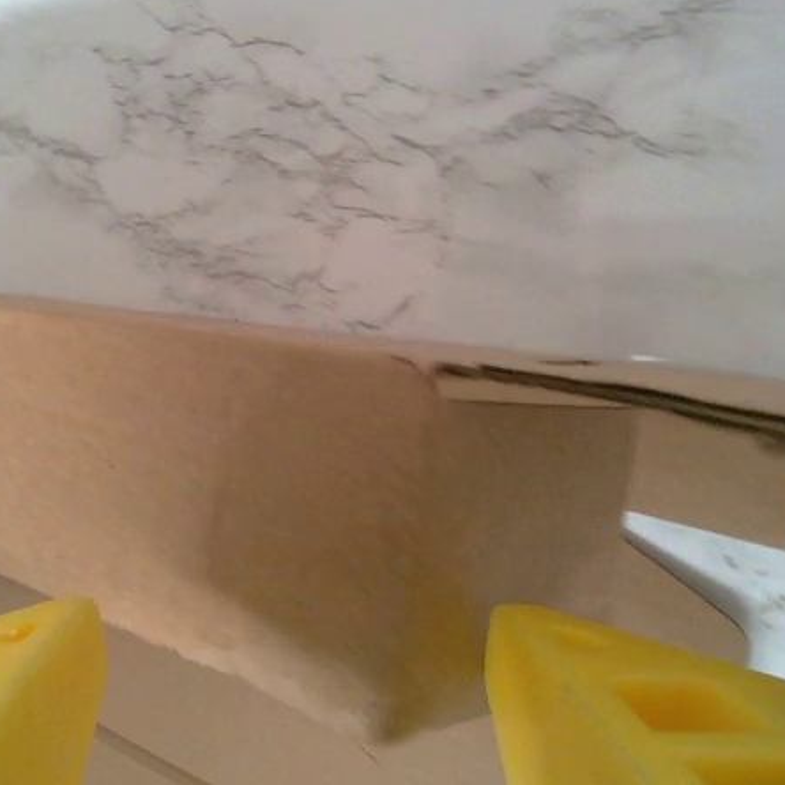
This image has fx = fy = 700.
(1) Is moving up or moving down in the wrist cam view what aims the gripper at the paper box @ [221, 485]?
Solution: Up, in the image.
(2) What is the forward (approach-axis) distance from the jaw tips to the paper box @ [221, 485]?
Solution: Estimated 0.013 meters.
(3) How far is the paper box @ [221, 485] laterally from where the fingertips are?
Solution: From here, 0.011 meters left.
